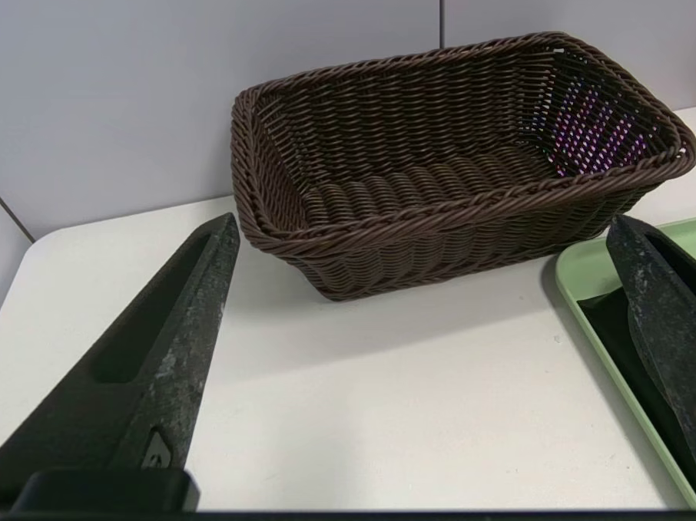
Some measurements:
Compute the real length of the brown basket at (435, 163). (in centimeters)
It measures roughly 29 centimetres.
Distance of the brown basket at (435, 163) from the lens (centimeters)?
Estimated at 47 centimetres.
